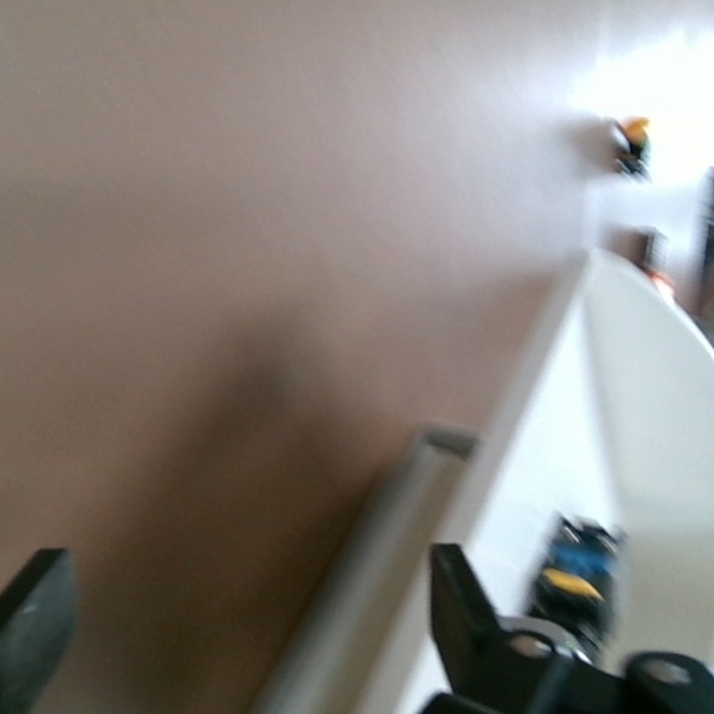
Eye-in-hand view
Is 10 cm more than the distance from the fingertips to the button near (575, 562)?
No
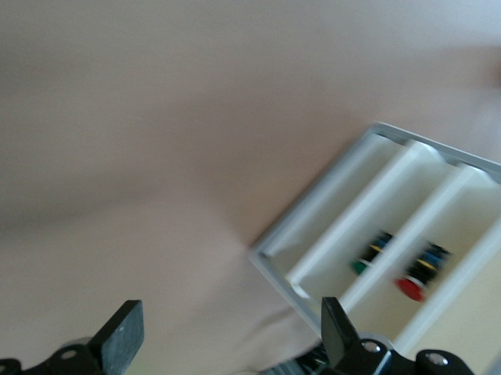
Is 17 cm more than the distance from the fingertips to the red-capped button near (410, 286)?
No
